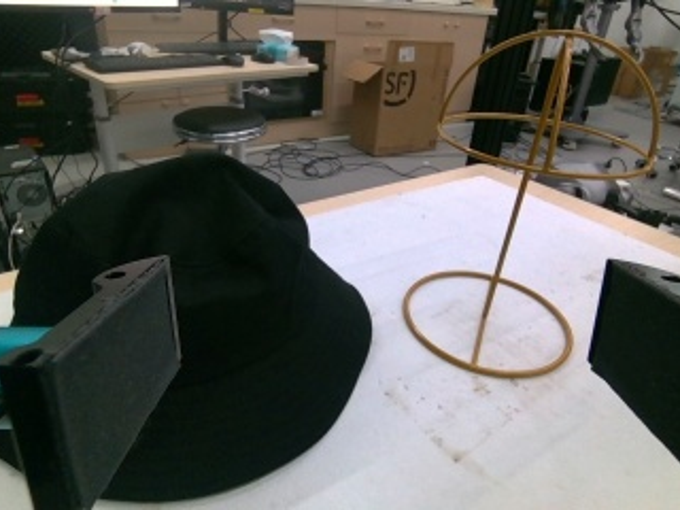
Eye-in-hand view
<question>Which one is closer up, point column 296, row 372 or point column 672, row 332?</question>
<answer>point column 672, row 332</answer>
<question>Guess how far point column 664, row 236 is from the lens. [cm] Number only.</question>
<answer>65.5</answer>
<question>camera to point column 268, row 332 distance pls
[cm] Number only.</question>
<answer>30.9</answer>
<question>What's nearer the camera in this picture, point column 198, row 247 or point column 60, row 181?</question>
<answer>point column 198, row 247</answer>
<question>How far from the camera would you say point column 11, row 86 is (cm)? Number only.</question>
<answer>225.5</answer>
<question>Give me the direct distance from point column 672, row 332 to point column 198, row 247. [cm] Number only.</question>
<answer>26.4</answer>
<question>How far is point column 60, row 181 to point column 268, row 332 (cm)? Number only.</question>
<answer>225.9</answer>
